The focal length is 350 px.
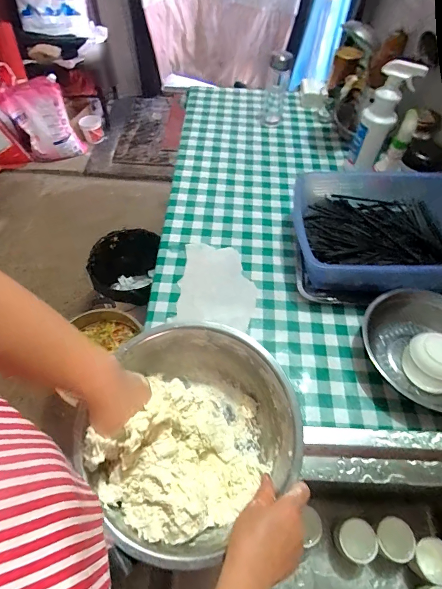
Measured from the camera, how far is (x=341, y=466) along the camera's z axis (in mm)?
527

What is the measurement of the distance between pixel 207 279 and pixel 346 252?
308 mm

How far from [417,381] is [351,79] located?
927 mm

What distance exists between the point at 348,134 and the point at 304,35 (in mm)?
1649

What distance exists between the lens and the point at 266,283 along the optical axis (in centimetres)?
77.7

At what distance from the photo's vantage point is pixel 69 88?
2.30 meters

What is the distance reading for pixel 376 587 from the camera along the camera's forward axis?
64.6 cm

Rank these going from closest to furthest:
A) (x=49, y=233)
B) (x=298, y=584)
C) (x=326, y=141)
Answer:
(x=298, y=584) < (x=326, y=141) < (x=49, y=233)

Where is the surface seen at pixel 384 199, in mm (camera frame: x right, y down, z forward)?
(407, -237, 862)

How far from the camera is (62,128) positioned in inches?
77.95

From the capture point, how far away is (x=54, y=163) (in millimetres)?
2147

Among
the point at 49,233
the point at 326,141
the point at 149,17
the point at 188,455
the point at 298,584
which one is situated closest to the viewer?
the point at 188,455

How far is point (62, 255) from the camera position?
201.5 centimetres

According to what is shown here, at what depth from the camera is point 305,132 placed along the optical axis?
45.13 inches

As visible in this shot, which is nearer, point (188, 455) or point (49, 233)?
point (188, 455)

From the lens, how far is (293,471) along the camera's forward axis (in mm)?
419

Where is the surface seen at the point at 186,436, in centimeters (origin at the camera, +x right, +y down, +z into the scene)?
(-4.9, 19.8, 48.5)

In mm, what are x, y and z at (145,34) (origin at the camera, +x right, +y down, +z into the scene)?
(-516, -1767, 2356)

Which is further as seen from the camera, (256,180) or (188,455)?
(256,180)

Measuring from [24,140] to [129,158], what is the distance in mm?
594

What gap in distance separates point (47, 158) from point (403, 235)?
2108 mm

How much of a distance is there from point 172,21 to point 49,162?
1.25 m
